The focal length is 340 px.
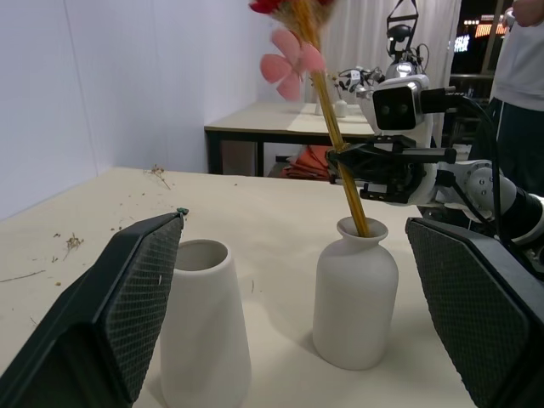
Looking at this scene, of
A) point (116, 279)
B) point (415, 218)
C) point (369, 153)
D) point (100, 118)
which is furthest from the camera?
point (100, 118)

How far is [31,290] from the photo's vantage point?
16.47 inches

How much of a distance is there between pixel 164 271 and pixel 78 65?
2.648 feet

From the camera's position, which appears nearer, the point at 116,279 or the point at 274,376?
the point at 116,279

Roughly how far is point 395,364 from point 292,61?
0.289m

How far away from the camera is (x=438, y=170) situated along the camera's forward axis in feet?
1.085

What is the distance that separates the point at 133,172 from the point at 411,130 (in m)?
0.715

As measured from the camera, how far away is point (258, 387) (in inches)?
11.72

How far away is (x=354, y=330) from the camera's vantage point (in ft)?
0.980

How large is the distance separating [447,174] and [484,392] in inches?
12.38

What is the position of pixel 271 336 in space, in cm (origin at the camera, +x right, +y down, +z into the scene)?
(-0.1, 13.9, 35.5)

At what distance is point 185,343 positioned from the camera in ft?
0.806

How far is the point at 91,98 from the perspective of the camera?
76.4 centimetres

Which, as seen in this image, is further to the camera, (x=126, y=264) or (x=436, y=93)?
(x=436, y=93)

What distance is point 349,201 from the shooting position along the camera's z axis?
29.1 centimetres

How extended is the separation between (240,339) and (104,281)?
0.232m

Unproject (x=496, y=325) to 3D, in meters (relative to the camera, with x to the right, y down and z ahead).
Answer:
(0.043, 0.023, 0.064)

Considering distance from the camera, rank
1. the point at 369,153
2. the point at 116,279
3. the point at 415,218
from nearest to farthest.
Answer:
the point at 116,279 → the point at 415,218 → the point at 369,153

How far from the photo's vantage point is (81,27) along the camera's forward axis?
0.712m

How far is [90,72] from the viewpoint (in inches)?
29.60

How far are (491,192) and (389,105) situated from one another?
15.1cm

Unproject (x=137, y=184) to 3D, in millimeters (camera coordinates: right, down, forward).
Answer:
(-310, -46, 773)

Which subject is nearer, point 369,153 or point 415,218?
point 415,218
